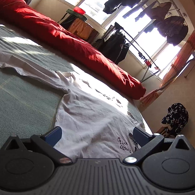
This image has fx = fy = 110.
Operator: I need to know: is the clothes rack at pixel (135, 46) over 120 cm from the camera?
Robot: yes
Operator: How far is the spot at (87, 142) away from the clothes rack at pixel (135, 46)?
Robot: 275.2 cm
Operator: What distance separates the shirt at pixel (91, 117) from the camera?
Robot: 30.7 cm
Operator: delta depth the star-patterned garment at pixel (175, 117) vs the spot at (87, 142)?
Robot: 91.0 cm
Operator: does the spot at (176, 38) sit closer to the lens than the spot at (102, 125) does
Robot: no
